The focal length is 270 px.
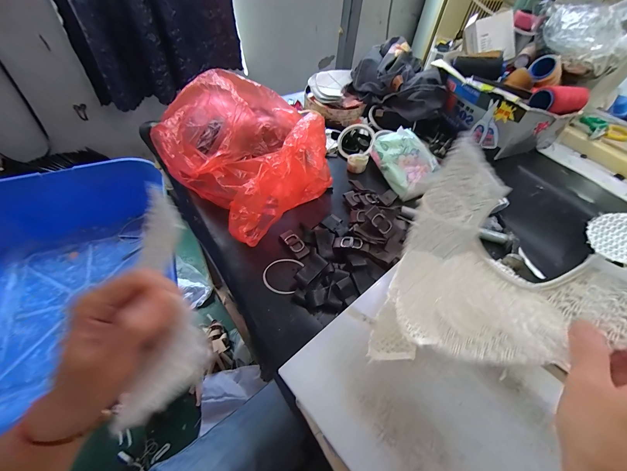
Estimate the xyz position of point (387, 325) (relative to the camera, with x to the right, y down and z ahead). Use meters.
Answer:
(0.099, 0.121, 0.363)

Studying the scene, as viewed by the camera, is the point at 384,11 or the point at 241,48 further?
the point at 384,11

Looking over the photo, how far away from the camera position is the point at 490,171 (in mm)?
269

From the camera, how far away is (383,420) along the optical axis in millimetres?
303

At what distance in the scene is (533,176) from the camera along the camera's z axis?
0.57 metres

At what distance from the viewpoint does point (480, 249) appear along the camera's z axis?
0.28 m

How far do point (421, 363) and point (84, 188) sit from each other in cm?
96.1

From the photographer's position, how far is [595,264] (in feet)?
0.75

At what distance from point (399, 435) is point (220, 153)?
509 millimetres

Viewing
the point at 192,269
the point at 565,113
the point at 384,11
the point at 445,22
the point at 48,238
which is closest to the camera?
the point at 565,113

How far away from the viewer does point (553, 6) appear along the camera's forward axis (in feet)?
1.80

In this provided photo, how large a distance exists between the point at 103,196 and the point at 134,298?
0.85m

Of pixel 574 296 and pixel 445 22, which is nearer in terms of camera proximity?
pixel 574 296

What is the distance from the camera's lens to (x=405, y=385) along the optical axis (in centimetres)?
32.5

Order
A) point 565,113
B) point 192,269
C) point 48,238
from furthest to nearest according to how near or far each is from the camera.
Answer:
point 192,269, point 48,238, point 565,113

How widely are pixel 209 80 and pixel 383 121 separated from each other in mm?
421

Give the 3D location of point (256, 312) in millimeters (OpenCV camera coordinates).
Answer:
(-93, 124, 438)

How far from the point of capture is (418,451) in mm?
288

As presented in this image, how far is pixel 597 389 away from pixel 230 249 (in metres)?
0.45

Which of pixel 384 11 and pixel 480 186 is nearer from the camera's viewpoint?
pixel 480 186

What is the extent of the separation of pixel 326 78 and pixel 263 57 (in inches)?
32.93

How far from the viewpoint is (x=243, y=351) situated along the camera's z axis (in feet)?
3.30

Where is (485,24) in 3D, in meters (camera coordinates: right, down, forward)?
(0.396, -0.488, 0.624)
